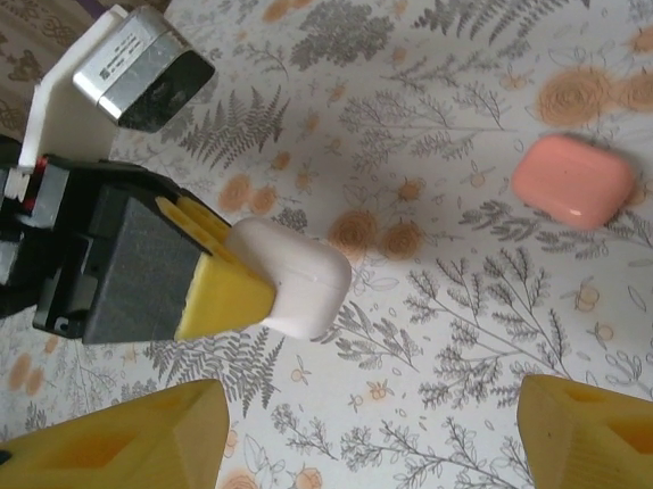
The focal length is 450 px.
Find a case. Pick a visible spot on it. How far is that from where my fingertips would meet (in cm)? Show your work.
Where the fingertips would meet: at (373, 397), depth ≈ 9.3 cm
Case: at (294, 278), depth ≈ 19.2 cm
Ahead = object depth − fingertip depth = 19.2 − 9.3 = 9.9 cm
Right of the fingertips ≈ -3.3 cm
Down from the fingertips ≈ -1.4 cm
Distance = √(ahead² + right² + down²) = √(9.9² + (-3.3)² + (-1.4)²) = 10.5 cm
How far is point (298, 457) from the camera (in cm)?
27.9
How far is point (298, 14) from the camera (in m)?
0.48
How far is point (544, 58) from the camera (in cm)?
30.1
